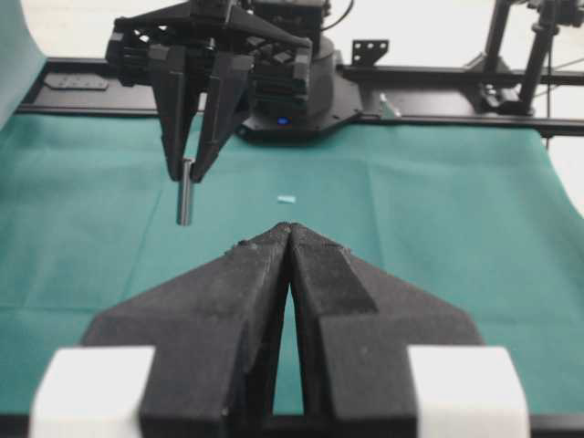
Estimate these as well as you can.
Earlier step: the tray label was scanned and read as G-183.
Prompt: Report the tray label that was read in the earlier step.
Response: The tray label was read as G-183.

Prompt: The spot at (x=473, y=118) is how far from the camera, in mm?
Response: Approximately 768 millimetres.

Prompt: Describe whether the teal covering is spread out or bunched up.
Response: It is spread out mostly flat, with a few visible creases.

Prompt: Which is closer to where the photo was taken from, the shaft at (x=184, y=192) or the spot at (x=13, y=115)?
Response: The shaft at (x=184, y=192).

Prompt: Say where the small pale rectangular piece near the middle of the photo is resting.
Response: It is lying on the teal cloth.

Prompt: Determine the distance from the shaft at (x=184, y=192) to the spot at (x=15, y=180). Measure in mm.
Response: Approximately 360 millimetres.

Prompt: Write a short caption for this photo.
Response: A black robotic gripper holds a small grey piece above a table covered in teal cloth.

